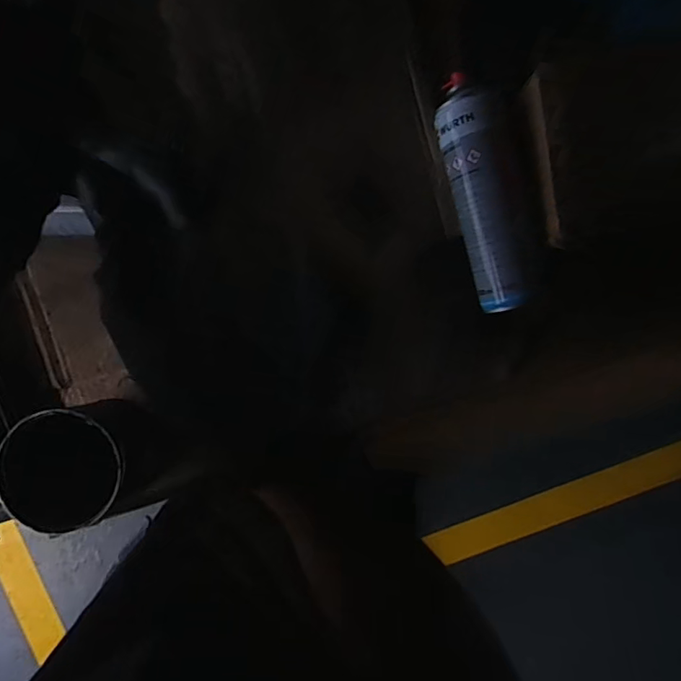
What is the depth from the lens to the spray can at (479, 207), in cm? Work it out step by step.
Edges: (456, 71), (515, 309)
True size across the line of sight ~ 22.8 cm
Apparent size = sqrt((515 - 456)**2 + (309 - 71)**2) = 245 px
Focal length ~ 510 px
Depth = focal length * true size / apparent size = 510 * 22.8 / 245 = 47.5 cm
